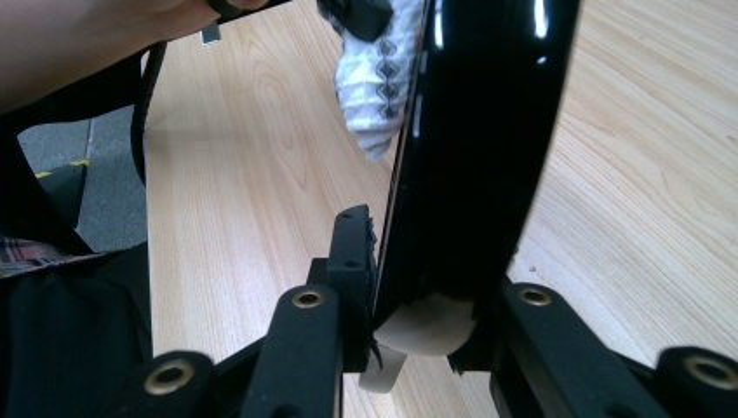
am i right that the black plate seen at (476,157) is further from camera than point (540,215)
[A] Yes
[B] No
[B]
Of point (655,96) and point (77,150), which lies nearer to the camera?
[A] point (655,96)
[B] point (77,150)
[A]
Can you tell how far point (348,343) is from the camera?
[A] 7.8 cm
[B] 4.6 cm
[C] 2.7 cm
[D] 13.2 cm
[A]
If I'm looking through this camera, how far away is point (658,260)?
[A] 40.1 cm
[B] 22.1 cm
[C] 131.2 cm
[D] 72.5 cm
[B]
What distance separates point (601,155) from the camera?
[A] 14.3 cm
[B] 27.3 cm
[B]
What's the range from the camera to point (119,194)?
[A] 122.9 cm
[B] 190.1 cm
[A]
